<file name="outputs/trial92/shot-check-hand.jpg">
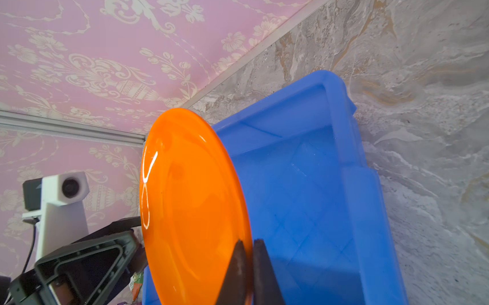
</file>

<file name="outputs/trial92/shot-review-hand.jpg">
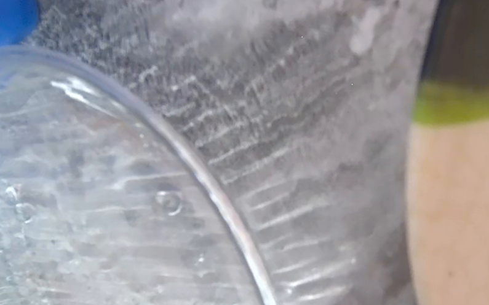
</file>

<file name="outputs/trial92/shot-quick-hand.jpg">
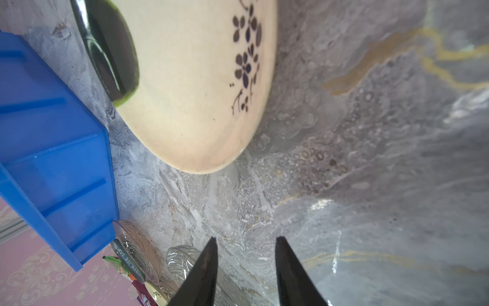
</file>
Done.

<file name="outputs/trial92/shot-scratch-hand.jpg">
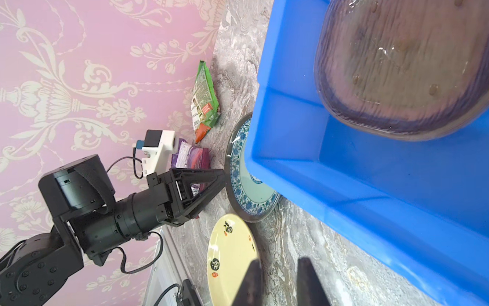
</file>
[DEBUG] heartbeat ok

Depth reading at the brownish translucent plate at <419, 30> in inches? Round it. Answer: 7
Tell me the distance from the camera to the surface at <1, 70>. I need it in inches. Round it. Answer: 19
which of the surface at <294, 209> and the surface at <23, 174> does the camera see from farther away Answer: surface at <23, 174>
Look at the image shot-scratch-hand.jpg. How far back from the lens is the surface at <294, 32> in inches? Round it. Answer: 9
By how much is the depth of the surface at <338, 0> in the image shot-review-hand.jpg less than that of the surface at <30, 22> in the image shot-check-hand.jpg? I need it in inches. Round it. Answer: 9
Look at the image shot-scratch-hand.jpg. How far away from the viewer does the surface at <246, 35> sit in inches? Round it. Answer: 18
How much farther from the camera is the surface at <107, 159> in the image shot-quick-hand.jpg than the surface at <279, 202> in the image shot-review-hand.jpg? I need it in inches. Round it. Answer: 6
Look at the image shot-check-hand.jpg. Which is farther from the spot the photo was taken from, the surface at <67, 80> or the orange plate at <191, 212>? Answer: surface at <67, 80>
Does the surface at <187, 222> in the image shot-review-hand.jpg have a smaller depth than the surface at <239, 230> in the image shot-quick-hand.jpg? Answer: Yes
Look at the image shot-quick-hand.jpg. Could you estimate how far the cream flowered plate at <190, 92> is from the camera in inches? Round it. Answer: 4
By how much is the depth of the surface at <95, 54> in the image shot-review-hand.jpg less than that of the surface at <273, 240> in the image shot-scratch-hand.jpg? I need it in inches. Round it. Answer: 9
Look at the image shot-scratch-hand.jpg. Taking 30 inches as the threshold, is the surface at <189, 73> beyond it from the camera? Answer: No
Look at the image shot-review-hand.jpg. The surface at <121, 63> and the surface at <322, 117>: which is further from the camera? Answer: surface at <121, 63>
